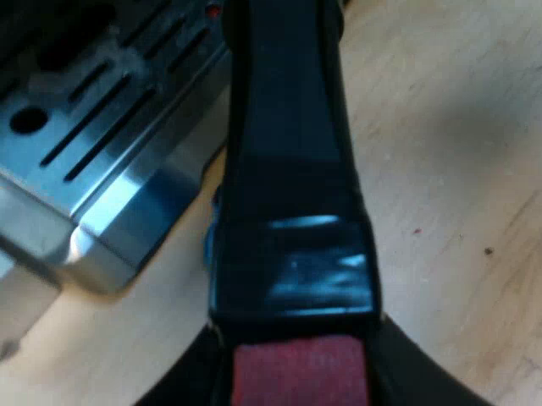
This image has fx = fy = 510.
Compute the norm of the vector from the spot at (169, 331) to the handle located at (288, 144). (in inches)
I get 8.1 inches.
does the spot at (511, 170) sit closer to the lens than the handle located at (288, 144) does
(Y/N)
N.
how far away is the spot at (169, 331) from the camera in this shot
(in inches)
About 10.6 inches.
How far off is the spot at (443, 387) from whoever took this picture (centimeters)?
About 6.7 centimeters.
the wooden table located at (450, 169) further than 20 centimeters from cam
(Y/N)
Y.
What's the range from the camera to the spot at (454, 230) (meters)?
Roughly 0.287 meters from the viewpoint.
